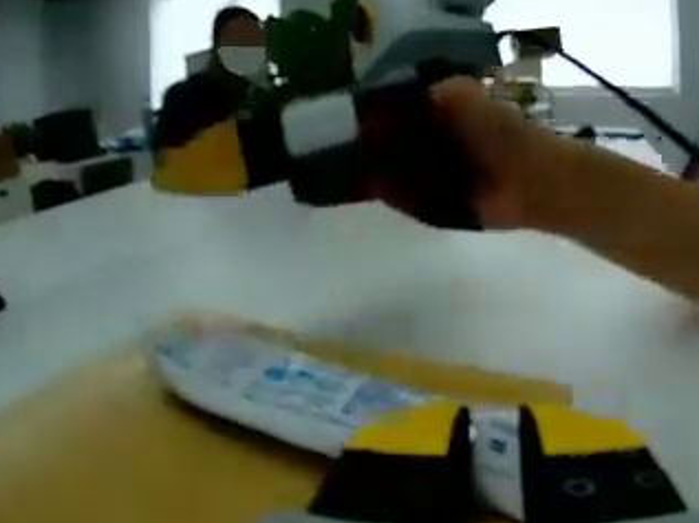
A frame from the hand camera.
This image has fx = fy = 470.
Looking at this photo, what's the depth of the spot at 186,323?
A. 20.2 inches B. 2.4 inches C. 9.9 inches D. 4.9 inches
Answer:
C. 9.9 inches
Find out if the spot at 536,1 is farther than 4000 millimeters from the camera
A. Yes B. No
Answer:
B. No
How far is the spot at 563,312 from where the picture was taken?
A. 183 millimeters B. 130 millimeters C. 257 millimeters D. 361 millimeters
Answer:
C. 257 millimeters
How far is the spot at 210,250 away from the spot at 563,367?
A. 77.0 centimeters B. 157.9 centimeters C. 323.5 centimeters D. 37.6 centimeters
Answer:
D. 37.6 centimeters
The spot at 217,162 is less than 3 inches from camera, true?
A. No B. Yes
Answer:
A. No
